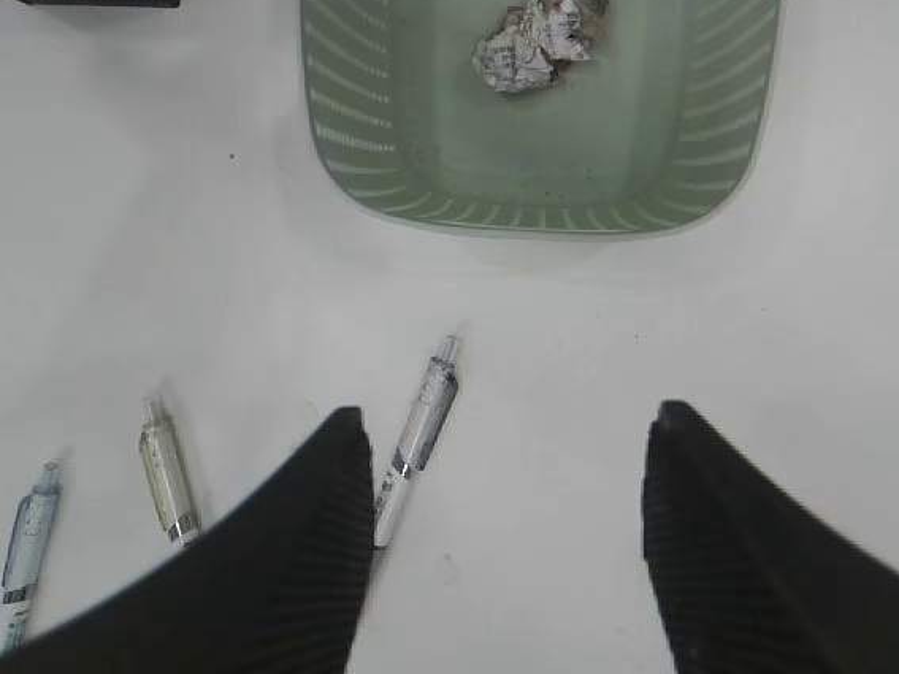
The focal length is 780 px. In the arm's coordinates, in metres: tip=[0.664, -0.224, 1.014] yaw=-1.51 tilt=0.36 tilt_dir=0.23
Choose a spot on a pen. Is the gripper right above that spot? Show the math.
Pen: at (37, 511)
Spot straight below the gripper: (524, 284)
Gap right in the image ≈ -0.214 m
Gap up in the image ≈ -0.099 m
Image right, in the arm's axes = (cos(yaw), sin(yaw)) = (cos(-1.51), sin(-1.51)) = (0.061, -0.998)
Image up, in the arm's axes = (-sin(yaw), cos(yaw)) = (0.998, 0.061)
Move = gap right * image right + gap up * image up = -0.214 * (0.061, -0.998) + (-0.099) * (0.998, 0.061) = (-0.112, 0.208) m
Goal = tip + move = (0.664, -0.224) + (-0.112, 0.208) = (0.552, -0.016) m
Length of the move = sqrt((-0.112)^2 + 0.208^2) = 0.236 m
Lined up (within 0.02 m)? 0.236 >= 0.02, so no
